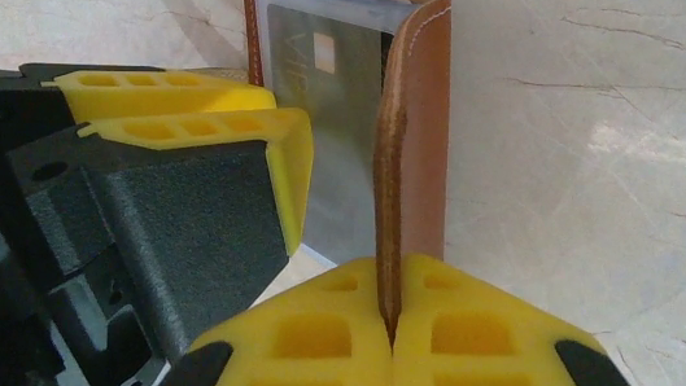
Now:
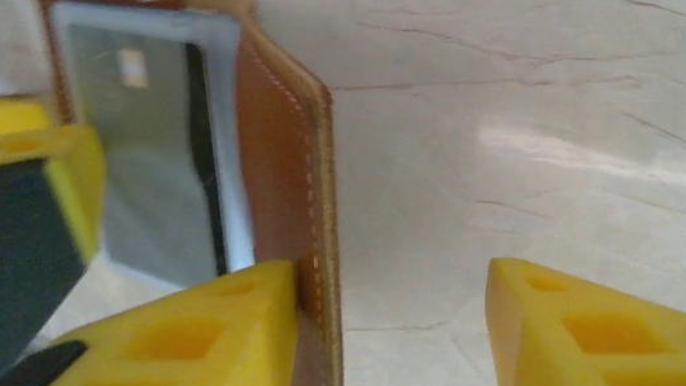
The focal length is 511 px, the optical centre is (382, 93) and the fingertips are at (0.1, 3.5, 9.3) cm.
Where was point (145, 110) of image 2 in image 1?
[334, 95]
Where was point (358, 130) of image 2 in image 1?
[544, 128]
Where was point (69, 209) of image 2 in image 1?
[280, 194]
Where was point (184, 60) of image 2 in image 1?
[377, 48]
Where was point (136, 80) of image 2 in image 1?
[328, 65]
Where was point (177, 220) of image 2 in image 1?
[349, 205]
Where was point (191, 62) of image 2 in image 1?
[382, 51]
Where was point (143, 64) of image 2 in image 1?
[335, 49]
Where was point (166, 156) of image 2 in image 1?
[350, 142]
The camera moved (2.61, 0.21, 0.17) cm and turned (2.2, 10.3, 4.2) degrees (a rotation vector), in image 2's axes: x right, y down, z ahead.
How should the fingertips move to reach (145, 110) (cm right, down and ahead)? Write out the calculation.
Match in image 1: (334, 95)
Lens distortion: small
With the camera's turn undone = (334, 95) rotated by (-2.2, -10.3, -4.2) degrees = (240, 122)
Disparity in x = 240 − 145 = 95 px
Pixels from centre = 240 − 382 = -142 px
Depth = (focal length × move right − pixels from centre × move ahead) ÷ disparity = (511 × 2.61 − (-142) × 0.17) ÷ 95 = (1333.71 − (-24.14)) ÷ 95 = 1357.85 ÷ 95 = 14.3 cm
Right of the camera = (x − centre x) × depth ÷ focal length = (145 − 382) × 14.3 ÷ 511 = -6.6 cm
Down from the camera = (y − centre y) × depth ÷ focal length = (110 − 93) × 14.3 ÷ 511 = 0.5 cm
Offset = (right, down, depth) − fingertips = (-6.6, 0.5, 14.3) − (0.1, 3.5, 9.3) = (-6.7, -3.0, 5.0) cm
Would the fingertips close on that exact spot? no
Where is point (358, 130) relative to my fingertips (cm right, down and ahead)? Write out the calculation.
Match in image 1: (544, 128)
Lens distortion: small
With the camera's turn undone = (544, 128) rotated by (-2.2, -10.3, -4.2) degrees = (450, 138)
Disparity in x = 450 − 358 = 92 px
Pixels from centre = 450 − 382 = 68 px
Depth = (focal length × move right − pixels from centre × move ahead) ÷ disparity = (511 × 2.61 − 68 × 0.17) ÷ 92 = (1333.71 − 11.56) ÷ 92 = 1322.15 ÷ 92 = 14.4 cm
Right of the camera = (x − centre x) × depth ÷ focal length = (358 − 382) × 14.4 ÷ 511 = -0.7 cm
Down from the camera = (y − centre y) × depth ÷ focal length = (130 − 93) × 14.4 ÷ 511 = 1.0 cm
Offset = (right, down, depth) − fingertips = (-0.7, 1.0, 14.4) − (0.1, 3.5, 9.3) = (-0.8, -2.5, 5.1) cm
Would the fingertips close on that exact spot? no
